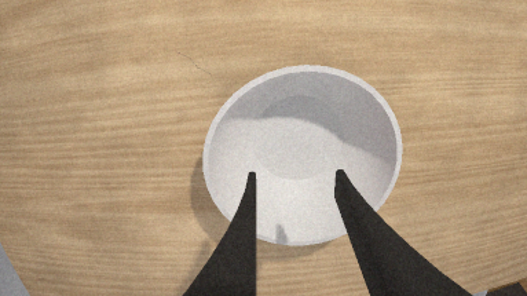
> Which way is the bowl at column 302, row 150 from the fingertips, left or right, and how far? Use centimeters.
Right 1.1 cm
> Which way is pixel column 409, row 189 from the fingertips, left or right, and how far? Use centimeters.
Right 8.9 cm
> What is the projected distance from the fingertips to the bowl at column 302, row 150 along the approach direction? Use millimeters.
77 mm
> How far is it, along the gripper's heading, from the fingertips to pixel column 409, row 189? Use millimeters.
83 mm
